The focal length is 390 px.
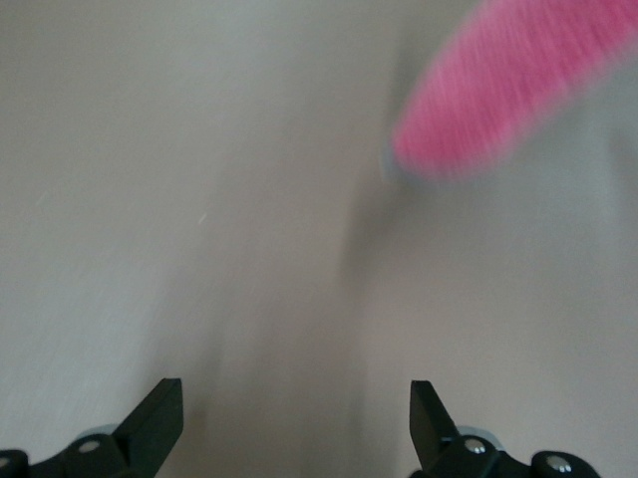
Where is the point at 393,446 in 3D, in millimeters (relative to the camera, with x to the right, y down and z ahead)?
(45, 129, 243)

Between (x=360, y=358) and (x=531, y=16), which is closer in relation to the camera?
(x=531, y=16)

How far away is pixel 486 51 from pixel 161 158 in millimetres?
197

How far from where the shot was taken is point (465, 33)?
0.20 m

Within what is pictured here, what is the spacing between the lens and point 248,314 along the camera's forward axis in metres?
0.24

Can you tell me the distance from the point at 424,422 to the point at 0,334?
0.667ft

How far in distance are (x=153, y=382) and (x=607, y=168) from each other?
1.607 feet

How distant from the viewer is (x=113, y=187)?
9.07 inches

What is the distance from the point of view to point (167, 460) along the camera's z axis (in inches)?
7.76

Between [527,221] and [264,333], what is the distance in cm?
26.2

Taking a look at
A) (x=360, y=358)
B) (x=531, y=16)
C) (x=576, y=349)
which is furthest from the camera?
(x=576, y=349)

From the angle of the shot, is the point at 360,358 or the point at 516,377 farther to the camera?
the point at 516,377

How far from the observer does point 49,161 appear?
0.22m

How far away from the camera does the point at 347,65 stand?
33.1 cm

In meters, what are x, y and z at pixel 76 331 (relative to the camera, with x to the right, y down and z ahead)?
(-0.129, 0.046, 0.201)

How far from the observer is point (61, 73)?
0.788 feet

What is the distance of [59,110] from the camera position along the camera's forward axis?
0.23 meters

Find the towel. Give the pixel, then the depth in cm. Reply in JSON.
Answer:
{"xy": [508, 85], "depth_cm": 18.6}
